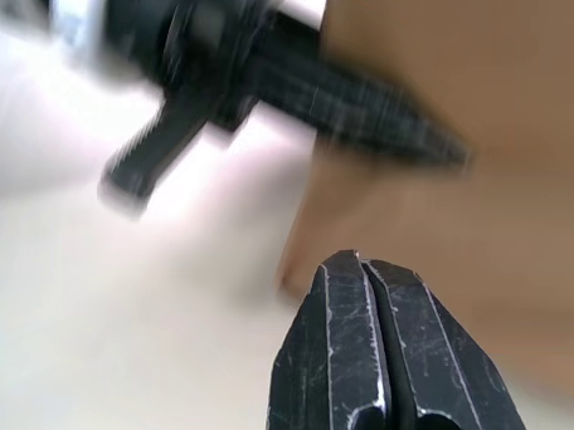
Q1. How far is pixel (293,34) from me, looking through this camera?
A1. 15.9 cm

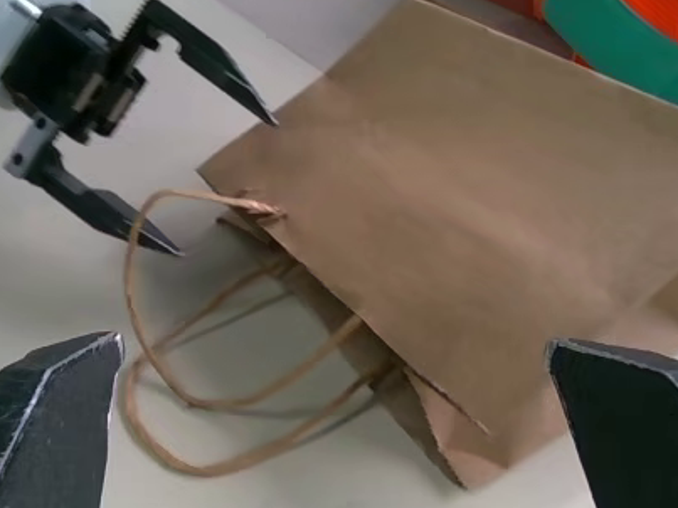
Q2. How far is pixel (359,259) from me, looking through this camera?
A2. 28.4 cm

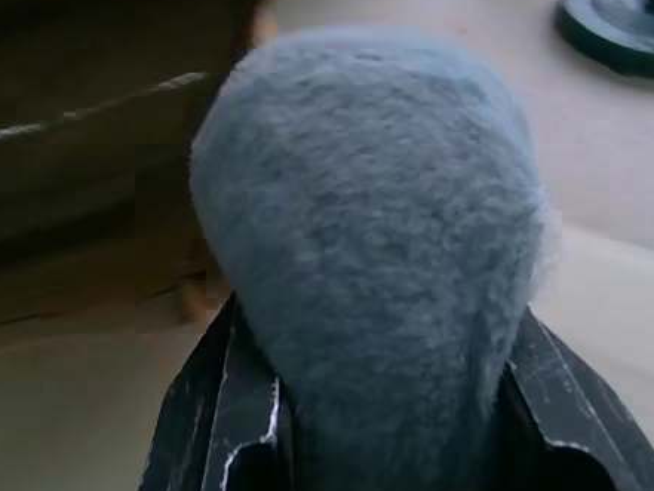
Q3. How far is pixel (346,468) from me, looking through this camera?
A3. 6.2 cm

